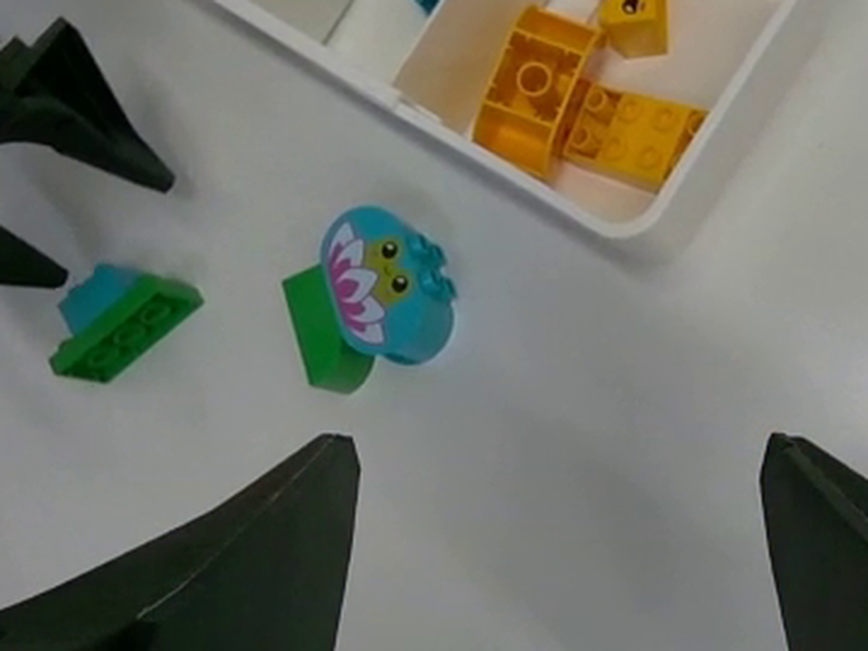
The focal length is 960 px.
From the camera's view, does putting your hand on the left side of the green lego at (153, 306) and pushing move the green lego at (153, 306) toward the cyan-blue lego at (390, 284)?
Yes.
For a grab at the centre of this view, which way would the grab be too far relative to the green lego at (153, 306), right or left?
Right.
